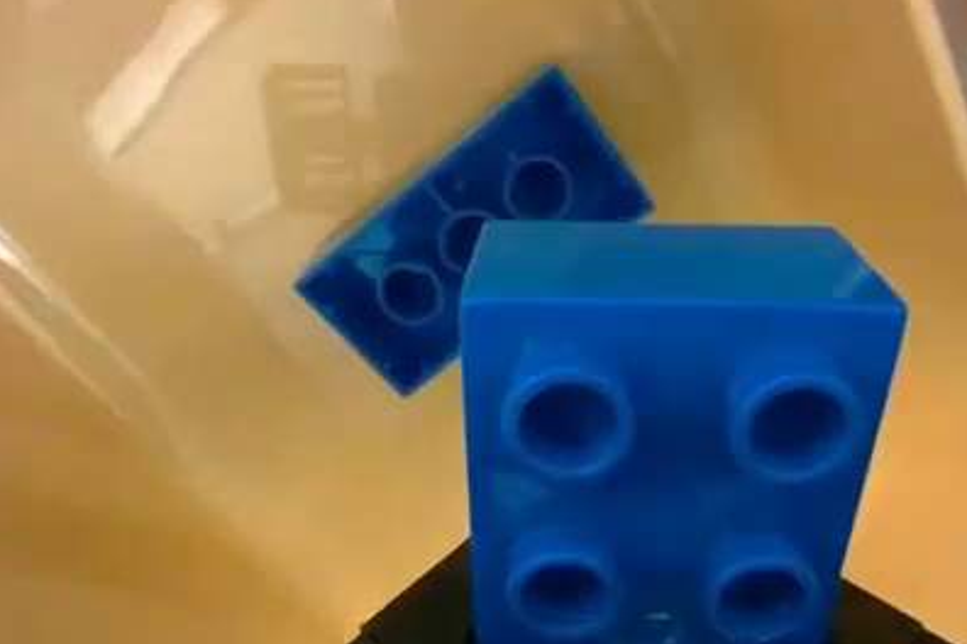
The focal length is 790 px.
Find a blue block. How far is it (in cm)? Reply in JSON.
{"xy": [682, 347], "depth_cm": 5.7}
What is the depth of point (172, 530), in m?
0.167
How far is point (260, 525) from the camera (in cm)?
19.9
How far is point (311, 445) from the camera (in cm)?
19.5
